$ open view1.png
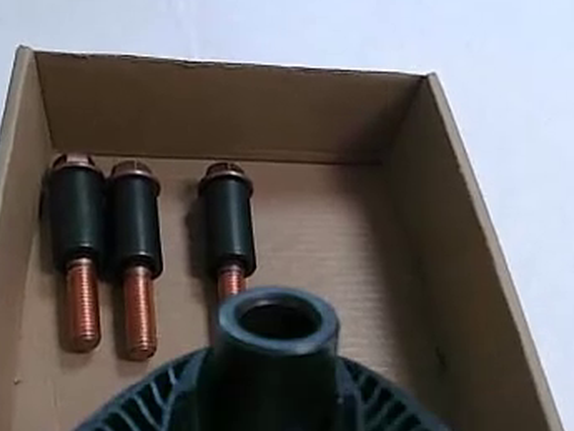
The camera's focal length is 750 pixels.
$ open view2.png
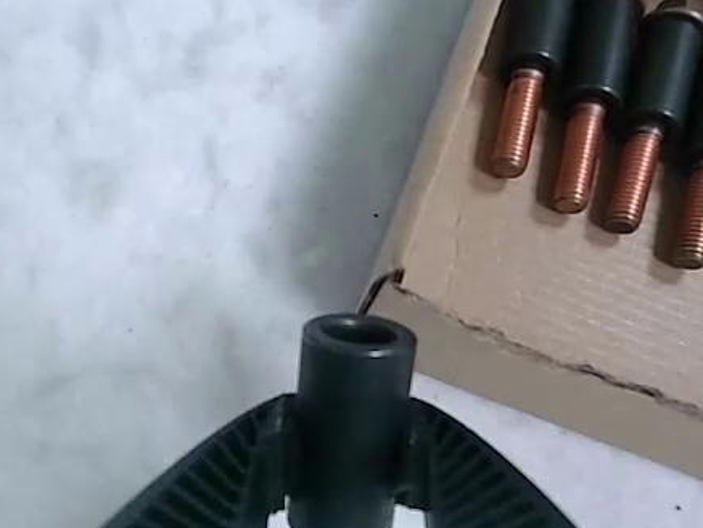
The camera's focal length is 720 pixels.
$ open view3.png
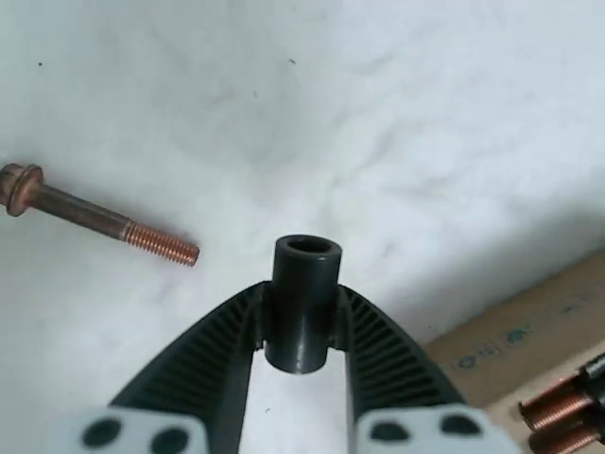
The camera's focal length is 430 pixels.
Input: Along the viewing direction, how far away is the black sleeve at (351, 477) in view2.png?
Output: 12.0 cm.
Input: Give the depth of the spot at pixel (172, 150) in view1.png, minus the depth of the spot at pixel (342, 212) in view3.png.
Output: 11.4 cm.
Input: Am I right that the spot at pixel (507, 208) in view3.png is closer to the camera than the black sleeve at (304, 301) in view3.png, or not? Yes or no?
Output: No.
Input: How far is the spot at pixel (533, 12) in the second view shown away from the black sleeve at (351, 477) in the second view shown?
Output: 14.4 cm.
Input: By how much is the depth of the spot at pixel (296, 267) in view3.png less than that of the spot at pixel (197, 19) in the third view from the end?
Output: 24.7 cm.
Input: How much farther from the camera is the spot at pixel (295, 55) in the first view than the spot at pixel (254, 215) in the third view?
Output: 18.1 cm.
